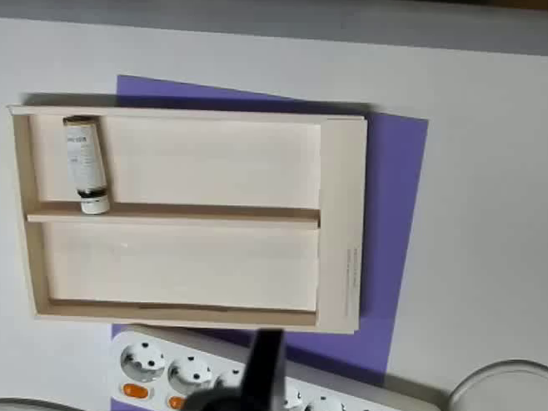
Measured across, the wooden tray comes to 18.4 cm.
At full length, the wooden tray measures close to 28.9 cm.
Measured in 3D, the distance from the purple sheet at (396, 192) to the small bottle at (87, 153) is 25.7 cm.
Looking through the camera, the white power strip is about 55.1 cm away.
